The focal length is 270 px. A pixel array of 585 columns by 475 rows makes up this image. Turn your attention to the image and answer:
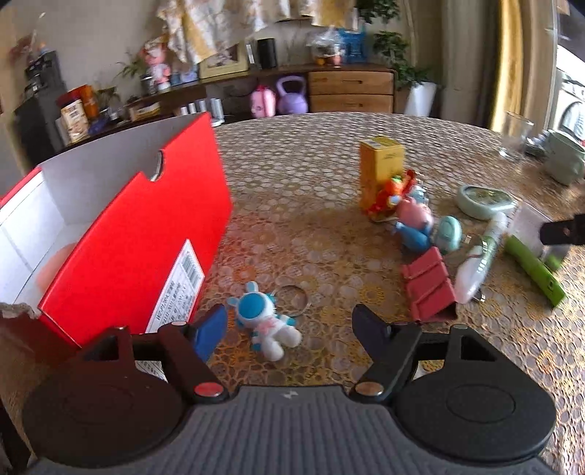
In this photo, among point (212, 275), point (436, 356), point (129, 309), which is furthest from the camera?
point (212, 275)

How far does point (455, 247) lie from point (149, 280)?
0.212 metres

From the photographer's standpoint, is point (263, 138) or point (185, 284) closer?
point (185, 284)

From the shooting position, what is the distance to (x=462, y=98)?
129.2cm

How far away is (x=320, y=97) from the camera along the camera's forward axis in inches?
56.46

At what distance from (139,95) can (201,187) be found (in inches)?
79.25

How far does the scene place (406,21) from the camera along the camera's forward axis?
117.3cm

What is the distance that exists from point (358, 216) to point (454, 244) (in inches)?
3.89

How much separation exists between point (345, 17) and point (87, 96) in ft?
6.538

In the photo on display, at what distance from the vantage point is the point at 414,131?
43.1 centimetres

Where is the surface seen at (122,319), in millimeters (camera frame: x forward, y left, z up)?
(106, 77, -35)

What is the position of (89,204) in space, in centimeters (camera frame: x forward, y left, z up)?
(28.1, 25.7, 5.1)

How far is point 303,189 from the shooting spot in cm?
30.6

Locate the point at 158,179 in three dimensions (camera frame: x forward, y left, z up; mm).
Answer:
(145, 78, 38)

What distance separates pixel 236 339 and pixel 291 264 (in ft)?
0.254

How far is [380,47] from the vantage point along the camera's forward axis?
1.362 metres

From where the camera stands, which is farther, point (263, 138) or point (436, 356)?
point (263, 138)

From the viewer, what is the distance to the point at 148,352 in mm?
86

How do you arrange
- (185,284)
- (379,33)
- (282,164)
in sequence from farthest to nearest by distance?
(379,33) → (282,164) → (185,284)

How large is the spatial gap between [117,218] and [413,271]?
189 millimetres

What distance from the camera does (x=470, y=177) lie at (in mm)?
305

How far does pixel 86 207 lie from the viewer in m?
0.284

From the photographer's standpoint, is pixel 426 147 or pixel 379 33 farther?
pixel 379 33
